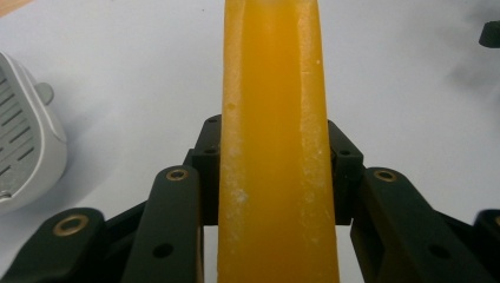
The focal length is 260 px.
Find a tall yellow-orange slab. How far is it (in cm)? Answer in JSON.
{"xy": [276, 219], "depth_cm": 7.0}
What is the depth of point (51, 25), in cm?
26.4
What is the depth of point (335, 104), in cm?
24.7
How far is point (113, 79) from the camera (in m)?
0.246
